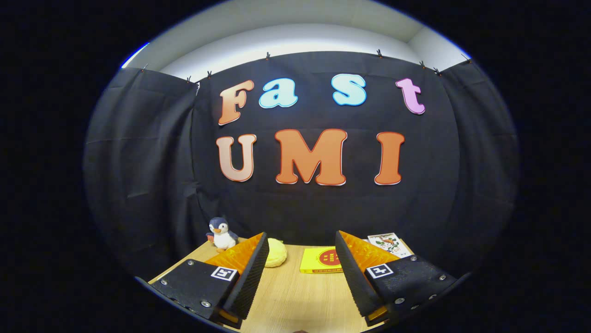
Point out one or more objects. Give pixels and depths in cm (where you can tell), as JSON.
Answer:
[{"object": "small plush penguin", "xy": [222, 234], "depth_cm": 59.9}, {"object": "small square black-and-white marker tag", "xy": [224, 273], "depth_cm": 6.5}, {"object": "white card", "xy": [388, 243], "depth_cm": 50.3}, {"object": "flat yellow rectangular box", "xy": [319, 261], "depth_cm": 50.3}, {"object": "light wooden tabletop", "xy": [300, 300]}]

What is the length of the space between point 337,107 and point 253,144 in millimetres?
486

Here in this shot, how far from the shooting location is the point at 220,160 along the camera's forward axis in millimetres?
848

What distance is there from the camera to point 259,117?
747mm

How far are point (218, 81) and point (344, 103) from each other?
89.1cm

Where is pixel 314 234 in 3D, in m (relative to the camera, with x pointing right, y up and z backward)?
(0.076, -0.386, -0.764)

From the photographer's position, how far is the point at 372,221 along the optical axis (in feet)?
2.253

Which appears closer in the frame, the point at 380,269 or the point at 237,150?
the point at 380,269

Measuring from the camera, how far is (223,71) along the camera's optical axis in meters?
0.758

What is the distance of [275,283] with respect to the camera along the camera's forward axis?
0.413 metres

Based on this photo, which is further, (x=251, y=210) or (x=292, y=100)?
(x=251, y=210)

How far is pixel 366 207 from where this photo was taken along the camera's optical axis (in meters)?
0.687

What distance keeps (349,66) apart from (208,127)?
0.972m

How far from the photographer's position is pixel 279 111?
28.27 inches

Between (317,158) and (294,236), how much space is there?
1.668 ft

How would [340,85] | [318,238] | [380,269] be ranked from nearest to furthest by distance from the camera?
1. [380,269]
2. [340,85]
3. [318,238]

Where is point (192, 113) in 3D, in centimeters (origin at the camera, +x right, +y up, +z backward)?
(-82.5, 51.6, -85.6)

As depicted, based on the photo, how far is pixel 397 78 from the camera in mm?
551
